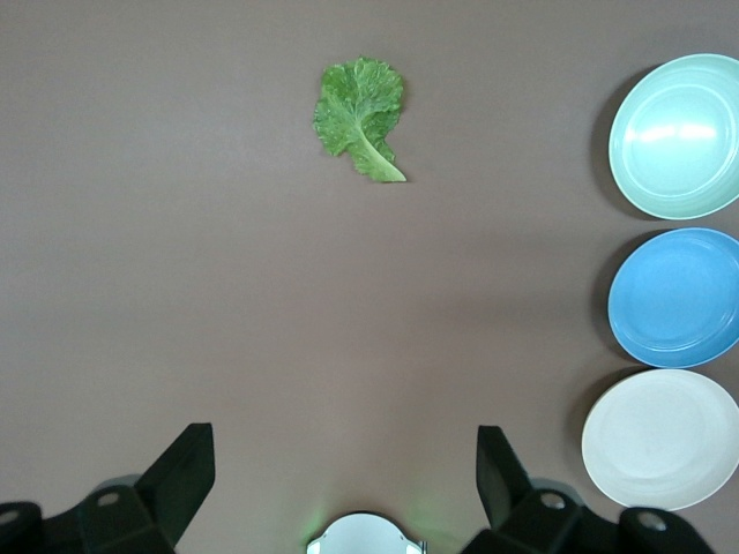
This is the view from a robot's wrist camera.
distance from camera to the mint green plate located at column 676, row 136 (inches)? Just the number. -> 22.4
Determine the distance from the crinkled green lettuce located at column 361, row 114 to the beige-pink plate located at column 661, row 438. In inches, please. Just the number. -> 25.4
between the crinkled green lettuce located at column 361, row 114 and the spot at column 184, row 493 which is further from camera -> crinkled green lettuce located at column 361, row 114
Could you work out the distance between the mint green plate located at column 676, row 136 and the empty blue plate located at column 676, row 297 (inches)? Just the number. -> 8.5
What's the camera's distance to the empty blue plate located at column 676, row 297 (inches)? Just the number. -> 24.4
Let me know the depth of the beige-pink plate located at column 661, row 438. In inches, please. Just the number. -> 26.4
How far away from the viewer does the spot at column 25, row 215 sit (inches)? Just the number. -> 25.3
